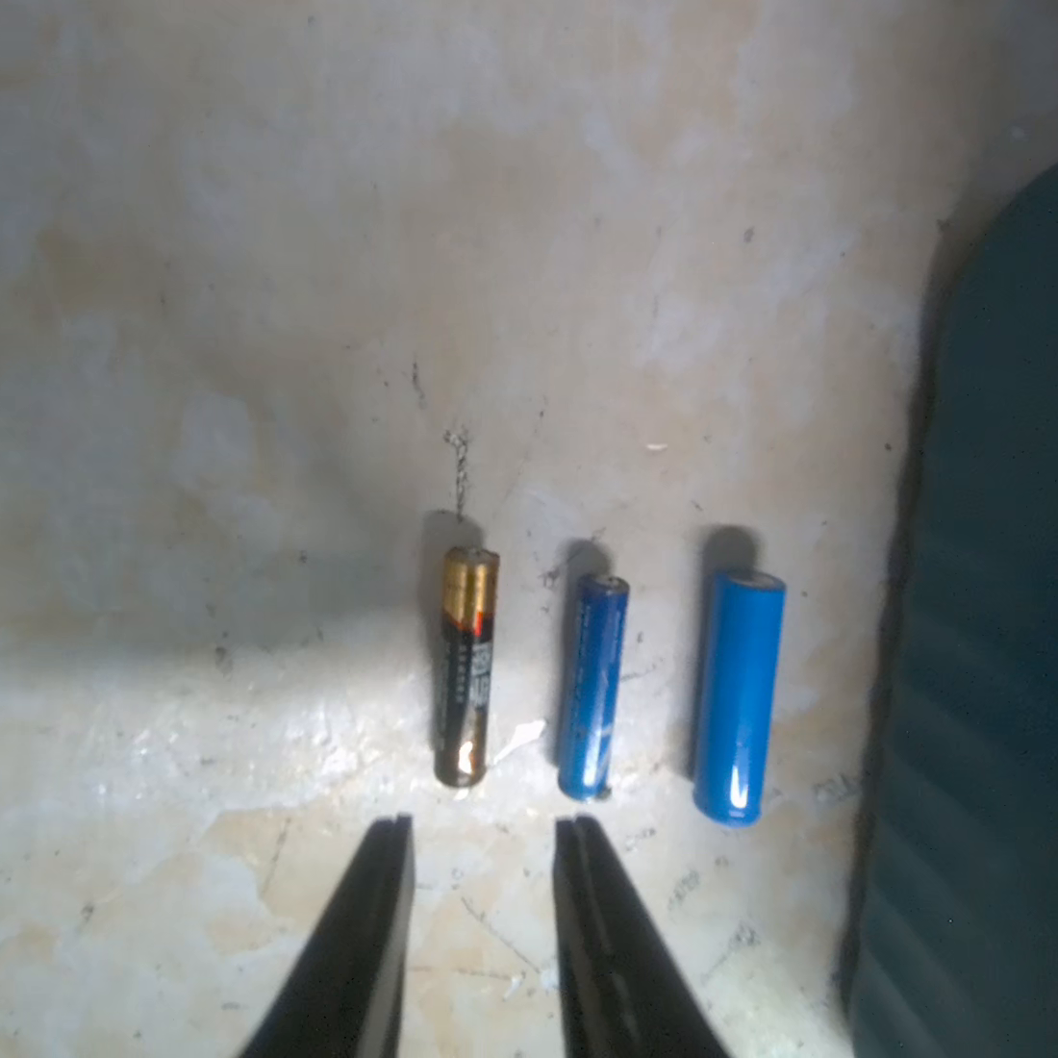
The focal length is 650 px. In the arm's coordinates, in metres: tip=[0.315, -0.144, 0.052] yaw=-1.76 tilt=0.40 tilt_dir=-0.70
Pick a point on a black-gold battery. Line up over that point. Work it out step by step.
Black-gold battery: at (468, 668)
Spot straight below the gripper: (474, 742)
Error right in the image ≈ -0.002 m
Error up in the image ≈ 0.015 m
Image right, in the arm's axes = (cos(yaw), sin(yaw)) = (cos(-1.76), sin(-1.76)) = (-0.188, -0.982)
Image up, in the arm's axes = (-sin(yaw), cos(yaw)) = (0.982, -0.188)
Move = error right · image right + error up · image up = -0.002 · (-0.188, -0.982) + 0.015 · (0.982, -0.188) = (0.015, -0.001) m
Target = tip + move = (0.315, -0.144) + (0.015, -0.001) = (0.330, -0.145) m
Length of the move = √(0.015² + (-0.001)²) = 0.015 m
Lined up before the move (within 0.02 m)? 0.015 < 0.02, so yes
